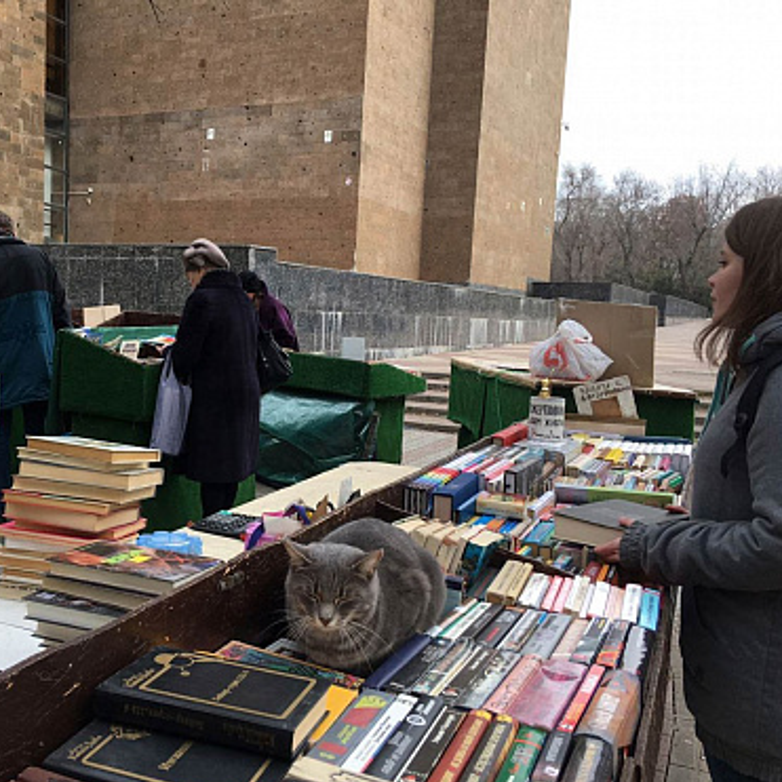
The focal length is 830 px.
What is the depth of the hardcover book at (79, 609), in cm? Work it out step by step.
Edges: (24, 598), (116, 619)
Physical size ≈ 23.0 cm
Apparent size = sqrt((116 - 24)^2 + (619 - 598)^2) = 94 px
Distance = focal length * physical size / apparent size = 830 * 23.0 / 94 = 203.1 cm
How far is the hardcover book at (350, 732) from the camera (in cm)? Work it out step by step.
Edges: (380, 691), (322, 760)
Physical size ≈ 16.7 cm
Apparent size = sqrt((380 - 322)^2 + (760 - 691)^2) = 90 px
Distance = focal length * physical size / apparent size = 830 * 16.7 / 90 = 154.0 cm
